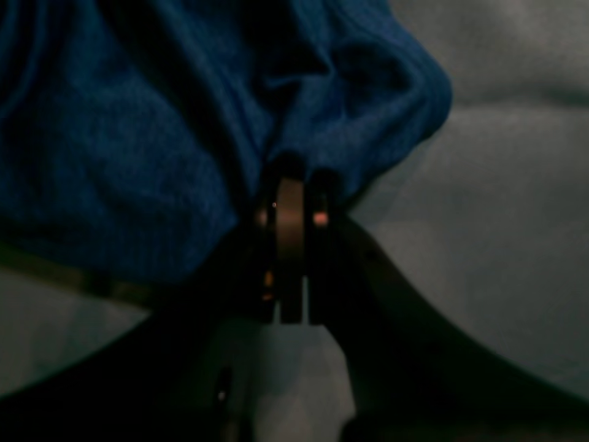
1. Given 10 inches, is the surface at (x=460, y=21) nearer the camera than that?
Yes.
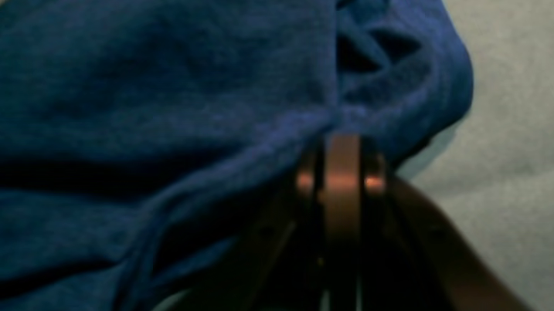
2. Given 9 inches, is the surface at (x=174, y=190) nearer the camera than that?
Yes.
